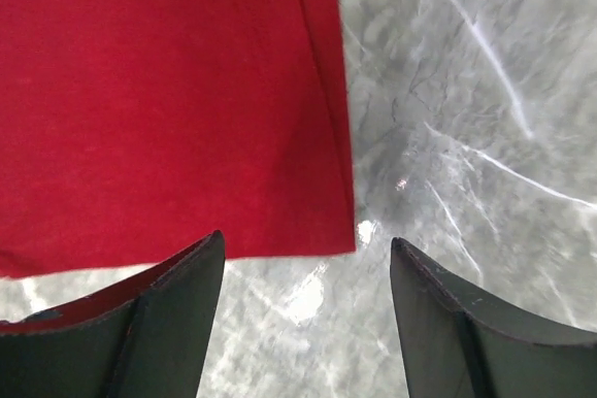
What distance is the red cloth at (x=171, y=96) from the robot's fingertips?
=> 9.1 cm
